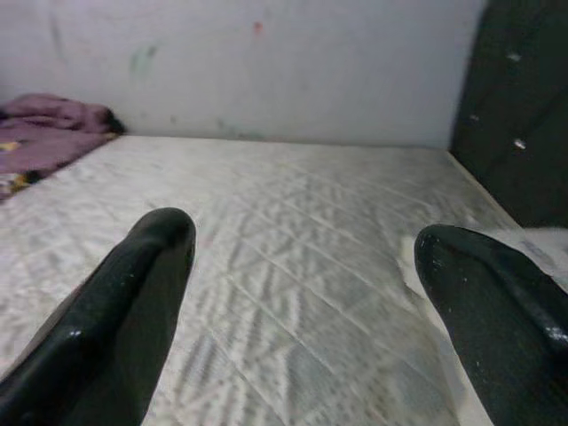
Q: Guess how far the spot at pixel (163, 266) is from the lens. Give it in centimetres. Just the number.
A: 7.9
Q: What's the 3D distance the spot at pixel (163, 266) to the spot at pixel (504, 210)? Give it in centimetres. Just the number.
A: 97.3
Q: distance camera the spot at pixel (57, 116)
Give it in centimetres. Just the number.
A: 127.9
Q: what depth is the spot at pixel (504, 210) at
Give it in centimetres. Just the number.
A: 87.7
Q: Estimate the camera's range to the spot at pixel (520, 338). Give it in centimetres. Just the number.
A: 6.4
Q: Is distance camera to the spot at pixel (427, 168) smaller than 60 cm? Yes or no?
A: no
